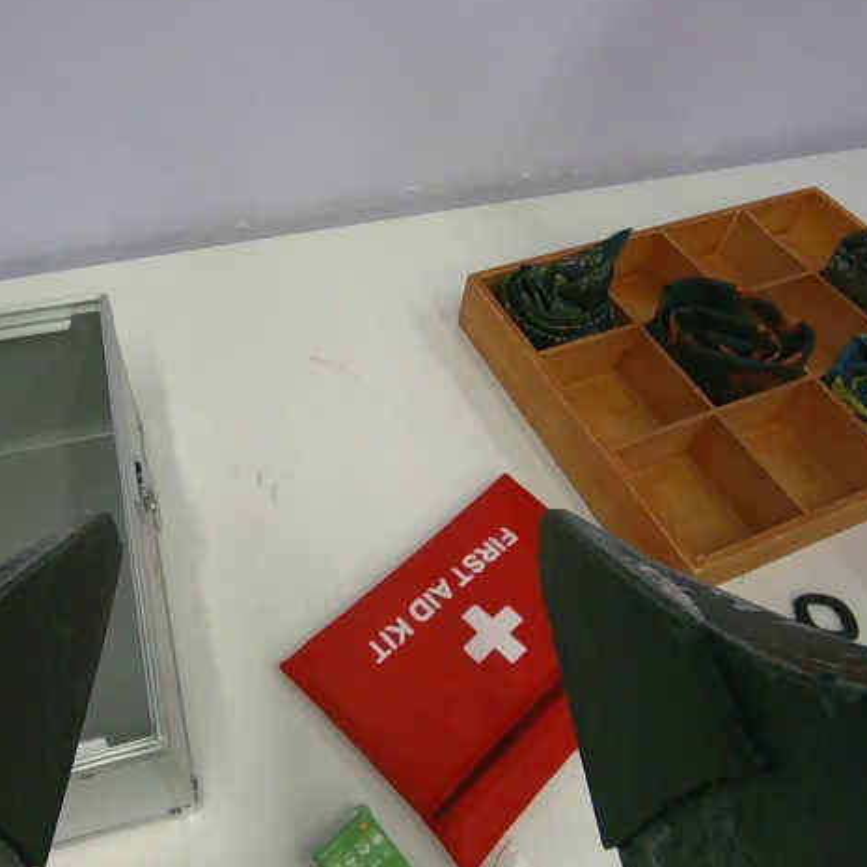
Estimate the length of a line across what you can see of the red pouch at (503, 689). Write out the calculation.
Actual size: about 12.9 cm
Edge pixels: (397, 571), (566, 760)
Size in pixels = sqrt((566 - 397)^2 + (760 - 571)^2) = 254 px
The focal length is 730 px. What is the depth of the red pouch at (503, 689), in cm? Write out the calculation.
Distance = focal length * actual size / size in pixels = 730 * 12.9 / 254 = 37.1 cm
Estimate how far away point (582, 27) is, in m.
0.568
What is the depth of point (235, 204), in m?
0.608
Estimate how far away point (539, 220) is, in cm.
65.3
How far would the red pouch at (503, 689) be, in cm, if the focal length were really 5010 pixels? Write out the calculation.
Distance = focal length * actual size / size in pixels = 5010 * 12.9 / 254 = 254.4 cm
